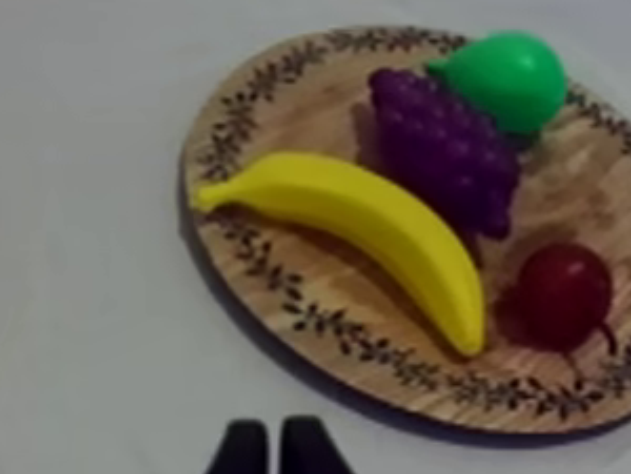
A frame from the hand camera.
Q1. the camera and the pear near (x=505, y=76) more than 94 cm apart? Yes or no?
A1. no

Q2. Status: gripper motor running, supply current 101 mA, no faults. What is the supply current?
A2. 101 mA

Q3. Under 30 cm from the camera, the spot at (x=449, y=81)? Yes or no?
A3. no

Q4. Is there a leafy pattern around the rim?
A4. Yes, a dark leafy pattern runs around the rim.

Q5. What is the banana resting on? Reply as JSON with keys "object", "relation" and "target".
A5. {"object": "banana", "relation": "on", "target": "wooden board"}

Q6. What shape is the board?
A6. Round and flat

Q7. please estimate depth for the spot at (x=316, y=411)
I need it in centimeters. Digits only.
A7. 37.5

